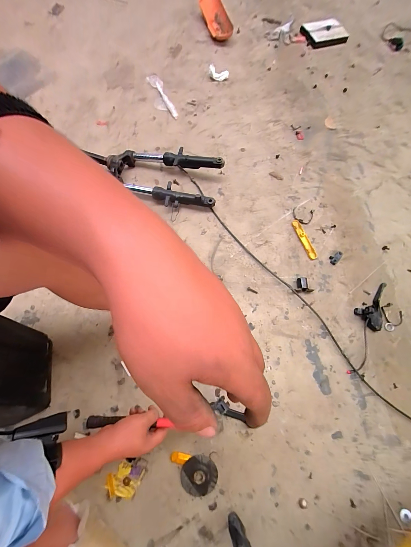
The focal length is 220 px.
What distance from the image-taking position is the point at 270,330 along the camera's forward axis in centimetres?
66.9

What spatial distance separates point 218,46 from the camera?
1.018 m

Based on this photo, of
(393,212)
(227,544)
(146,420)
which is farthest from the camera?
(393,212)

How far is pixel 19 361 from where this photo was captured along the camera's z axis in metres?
0.509

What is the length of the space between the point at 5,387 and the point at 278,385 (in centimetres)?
64.4

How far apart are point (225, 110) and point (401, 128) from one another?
776 mm

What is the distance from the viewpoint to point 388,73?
1.071 meters

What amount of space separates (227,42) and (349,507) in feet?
5.906

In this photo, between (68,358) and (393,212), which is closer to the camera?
(68,358)

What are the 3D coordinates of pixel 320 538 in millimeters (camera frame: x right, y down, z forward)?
(267, 617, 519)

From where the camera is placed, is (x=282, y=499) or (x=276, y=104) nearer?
(x=282, y=499)

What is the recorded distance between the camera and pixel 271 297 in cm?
70.1

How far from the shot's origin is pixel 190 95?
933mm

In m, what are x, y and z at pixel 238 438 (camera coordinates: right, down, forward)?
(0.087, 0.428, 0.579)

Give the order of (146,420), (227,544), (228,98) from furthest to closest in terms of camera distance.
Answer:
(228,98)
(227,544)
(146,420)

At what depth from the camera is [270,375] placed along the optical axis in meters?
0.630

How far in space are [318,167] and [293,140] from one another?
0.163 metres

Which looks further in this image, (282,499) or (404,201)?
(404,201)

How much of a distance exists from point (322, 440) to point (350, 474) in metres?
0.094

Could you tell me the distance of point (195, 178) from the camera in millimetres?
826

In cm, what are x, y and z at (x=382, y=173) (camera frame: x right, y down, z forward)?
(68.6, -38.8, 86.7)

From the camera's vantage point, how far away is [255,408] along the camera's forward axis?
0.472ft

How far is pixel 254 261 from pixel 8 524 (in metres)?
0.700
